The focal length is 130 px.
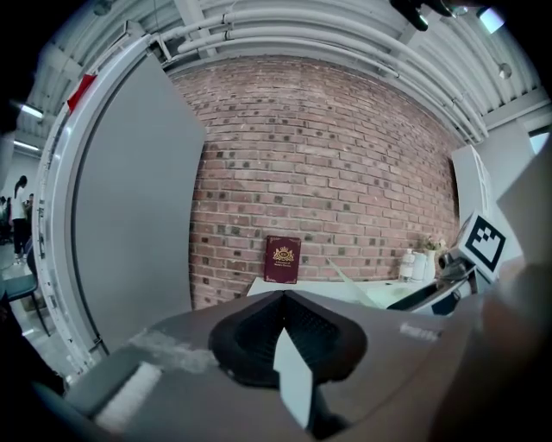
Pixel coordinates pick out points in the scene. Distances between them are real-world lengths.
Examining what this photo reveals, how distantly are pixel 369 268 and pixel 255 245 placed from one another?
2.124 ft

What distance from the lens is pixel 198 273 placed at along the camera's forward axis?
62.6 cm

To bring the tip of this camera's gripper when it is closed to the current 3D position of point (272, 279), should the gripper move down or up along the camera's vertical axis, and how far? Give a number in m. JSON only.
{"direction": "down", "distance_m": 0.205}

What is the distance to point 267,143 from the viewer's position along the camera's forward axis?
2.081 ft

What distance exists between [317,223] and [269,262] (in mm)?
302

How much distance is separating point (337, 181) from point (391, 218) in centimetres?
40.7

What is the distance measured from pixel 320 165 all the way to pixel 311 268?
0.54 m

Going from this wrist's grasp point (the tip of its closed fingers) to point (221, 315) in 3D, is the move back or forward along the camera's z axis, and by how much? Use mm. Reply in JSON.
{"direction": "back", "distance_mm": 49}

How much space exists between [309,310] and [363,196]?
74.6 cm

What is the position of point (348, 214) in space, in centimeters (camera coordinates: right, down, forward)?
(36.0, -4.9, 63.4)

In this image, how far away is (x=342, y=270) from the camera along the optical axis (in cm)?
63.1

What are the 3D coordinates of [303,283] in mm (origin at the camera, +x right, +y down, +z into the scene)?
(116, 291, 594)

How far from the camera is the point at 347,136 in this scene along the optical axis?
0.64m

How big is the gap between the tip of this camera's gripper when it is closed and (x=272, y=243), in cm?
47.6

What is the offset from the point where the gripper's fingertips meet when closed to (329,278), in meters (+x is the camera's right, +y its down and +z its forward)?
(0.253, 0.234, 0.521)

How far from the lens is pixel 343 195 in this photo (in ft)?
2.08

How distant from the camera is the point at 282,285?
563mm

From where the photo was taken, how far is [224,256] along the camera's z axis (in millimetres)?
628

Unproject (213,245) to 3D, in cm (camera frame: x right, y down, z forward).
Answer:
(-34.3, 11.3, 62.9)

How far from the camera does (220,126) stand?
2.079ft

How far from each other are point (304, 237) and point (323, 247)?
4.51 inches

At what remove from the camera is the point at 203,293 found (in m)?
0.62
